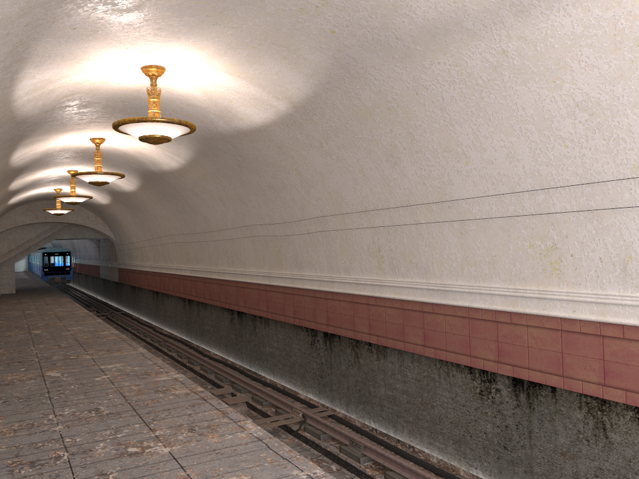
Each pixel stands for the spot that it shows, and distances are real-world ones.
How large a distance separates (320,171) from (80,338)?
21.2ft

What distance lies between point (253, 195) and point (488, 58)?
6372 mm

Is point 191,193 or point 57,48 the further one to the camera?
point 191,193

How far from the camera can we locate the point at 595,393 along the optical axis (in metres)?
4.93

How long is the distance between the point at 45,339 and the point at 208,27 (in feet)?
26.8

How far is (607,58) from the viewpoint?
159 inches

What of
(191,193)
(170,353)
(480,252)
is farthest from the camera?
(170,353)

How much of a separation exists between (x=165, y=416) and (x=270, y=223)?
522 cm

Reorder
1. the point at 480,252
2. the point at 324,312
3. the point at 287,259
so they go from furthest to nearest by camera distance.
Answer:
1. the point at 287,259
2. the point at 324,312
3. the point at 480,252

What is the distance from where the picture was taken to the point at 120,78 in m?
7.20

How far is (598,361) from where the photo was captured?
490 cm

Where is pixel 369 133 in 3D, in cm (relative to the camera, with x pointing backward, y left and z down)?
(-667, -60, -127)

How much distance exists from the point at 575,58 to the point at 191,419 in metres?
4.78

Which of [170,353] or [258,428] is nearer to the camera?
[258,428]

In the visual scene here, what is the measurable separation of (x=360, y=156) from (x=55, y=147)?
7285 millimetres

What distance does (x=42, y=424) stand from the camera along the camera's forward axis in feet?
18.5

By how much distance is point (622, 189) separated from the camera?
14.8ft

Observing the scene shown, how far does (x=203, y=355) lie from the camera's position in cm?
1406

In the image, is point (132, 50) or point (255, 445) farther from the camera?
point (132, 50)

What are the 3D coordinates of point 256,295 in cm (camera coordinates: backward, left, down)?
(-1156, 131, 118)

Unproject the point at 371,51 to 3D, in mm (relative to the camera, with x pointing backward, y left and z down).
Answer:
(-5434, -512, -1847)

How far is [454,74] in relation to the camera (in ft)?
16.7

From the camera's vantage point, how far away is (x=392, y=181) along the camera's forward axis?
691cm
